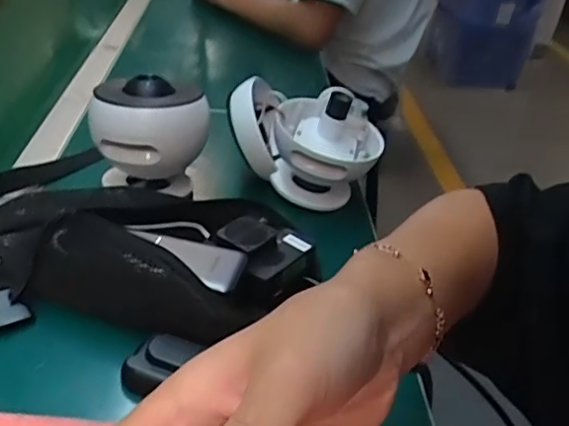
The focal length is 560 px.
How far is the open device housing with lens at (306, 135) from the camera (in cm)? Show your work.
Endpoints: (236, 143), (385, 143)
Actual size ≈ 16.3 cm
Size in pixels = 385 − 236 = 149 px
Distance from the camera = focal length × actual size / size in pixels = 560 × 16.3 / 149 = 61.3 cm
